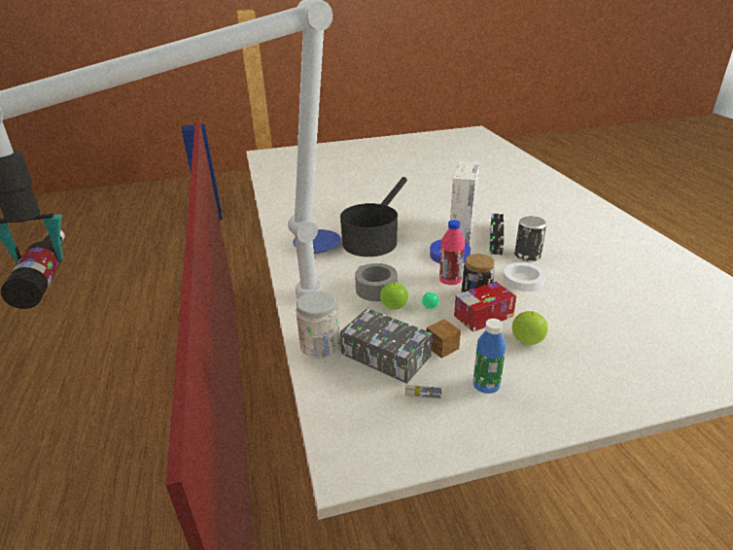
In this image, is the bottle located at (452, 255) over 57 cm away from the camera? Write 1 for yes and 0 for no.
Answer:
1
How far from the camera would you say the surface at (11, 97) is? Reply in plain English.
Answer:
Somewhere near 81.2 cm.
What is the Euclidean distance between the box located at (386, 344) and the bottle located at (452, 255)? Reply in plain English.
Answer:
roughly 36.2 cm
